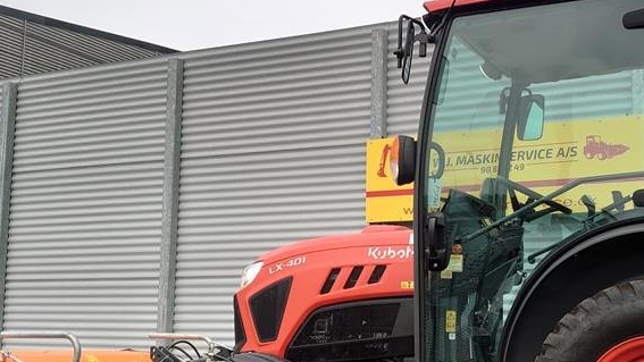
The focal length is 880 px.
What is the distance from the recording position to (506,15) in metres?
4.31

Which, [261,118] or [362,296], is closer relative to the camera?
[362,296]

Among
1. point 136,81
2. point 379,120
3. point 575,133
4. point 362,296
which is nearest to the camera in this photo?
point 575,133

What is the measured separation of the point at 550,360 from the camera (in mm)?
3625

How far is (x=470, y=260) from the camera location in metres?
4.21

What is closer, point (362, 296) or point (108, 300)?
point (362, 296)

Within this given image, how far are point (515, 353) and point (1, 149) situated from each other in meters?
9.77

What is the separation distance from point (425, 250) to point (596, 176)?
912 mm

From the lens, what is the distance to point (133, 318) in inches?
423

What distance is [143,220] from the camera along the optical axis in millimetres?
10927

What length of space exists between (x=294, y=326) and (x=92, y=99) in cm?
732

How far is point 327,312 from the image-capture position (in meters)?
5.02

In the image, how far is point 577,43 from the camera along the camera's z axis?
163 inches

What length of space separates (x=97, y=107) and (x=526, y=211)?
8.43 meters

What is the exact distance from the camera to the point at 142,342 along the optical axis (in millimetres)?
10585

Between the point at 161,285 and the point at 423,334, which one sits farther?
the point at 161,285

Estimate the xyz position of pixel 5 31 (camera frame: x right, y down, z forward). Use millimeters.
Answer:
(-6215, -2938, 18085)

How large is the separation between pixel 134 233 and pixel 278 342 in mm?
6213

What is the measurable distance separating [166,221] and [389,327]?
20.3 feet

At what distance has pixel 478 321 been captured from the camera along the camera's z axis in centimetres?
415

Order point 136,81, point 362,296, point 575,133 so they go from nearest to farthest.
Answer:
1. point 575,133
2. point 362,296
3. point 136,81

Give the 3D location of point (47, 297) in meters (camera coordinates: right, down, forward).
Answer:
(-3.50, 1.51, 11.51)

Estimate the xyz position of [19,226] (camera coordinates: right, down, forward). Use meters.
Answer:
(-3.98, 0.61, 11.97)
